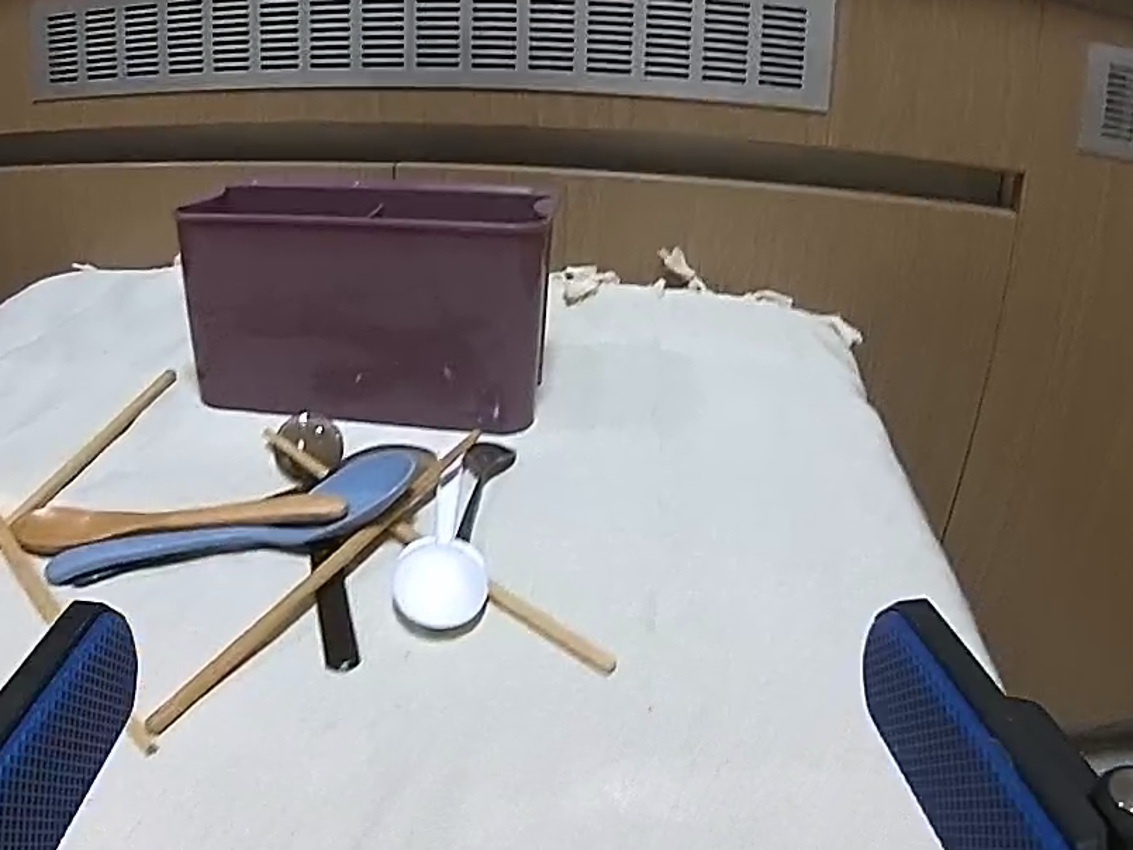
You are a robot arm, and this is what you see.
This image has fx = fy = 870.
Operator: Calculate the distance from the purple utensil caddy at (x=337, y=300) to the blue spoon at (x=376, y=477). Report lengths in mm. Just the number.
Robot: 102
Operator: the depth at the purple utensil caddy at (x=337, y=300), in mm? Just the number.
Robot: 407
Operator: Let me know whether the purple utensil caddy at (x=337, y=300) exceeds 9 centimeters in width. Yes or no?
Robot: yes
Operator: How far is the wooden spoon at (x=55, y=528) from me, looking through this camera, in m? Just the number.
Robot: 0.323
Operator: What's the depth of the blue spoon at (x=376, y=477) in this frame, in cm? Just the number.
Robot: 34.4
